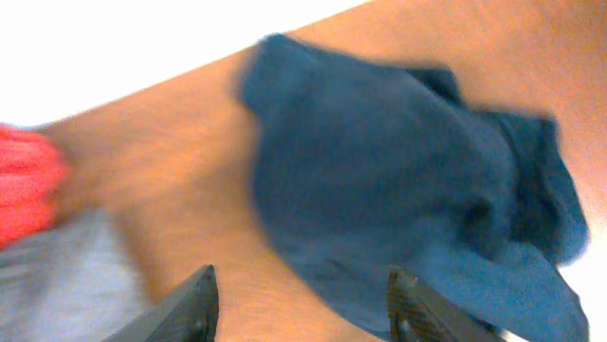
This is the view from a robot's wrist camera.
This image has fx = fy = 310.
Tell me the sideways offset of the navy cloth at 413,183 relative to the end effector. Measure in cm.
For the navy cloth at 413,183: 11.1 cm to the right.
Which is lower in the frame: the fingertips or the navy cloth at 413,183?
The fingertips are lower in the frame.
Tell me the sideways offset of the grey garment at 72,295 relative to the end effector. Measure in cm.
For the grey garment at 72,295: 21.4 cm to the left.
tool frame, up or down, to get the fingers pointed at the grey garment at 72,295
To aim directly at the grey garment at 72,295, the end effector must shift, in its own frame, down.
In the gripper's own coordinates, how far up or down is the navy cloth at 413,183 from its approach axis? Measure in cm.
In the end effector's frame, the vertical correction needed to align with the navy cloth at 413,183 is 7.5 cm down.
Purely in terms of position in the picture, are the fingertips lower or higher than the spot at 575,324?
In the picture, the fingertips appear higher than the spot at 575,324.
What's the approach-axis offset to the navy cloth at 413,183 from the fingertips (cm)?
20.2 cm.
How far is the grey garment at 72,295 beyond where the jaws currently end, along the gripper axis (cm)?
13.2 cm.
